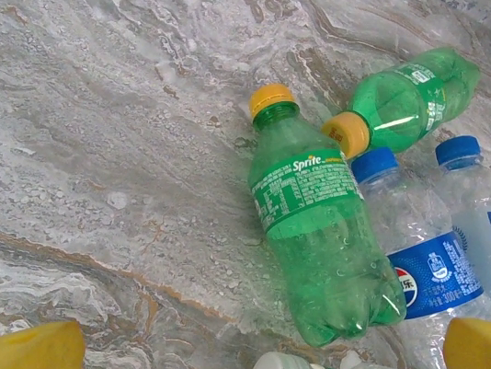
Suppose a half-photo thumbnail must include the green bottle @ (345,289). Which half, right or left, should it show?
Answer:
right
Is 'go right' good advice for getting the gripper to the green bottle @ (345,289), judging by the camera view?
Answer:
yes
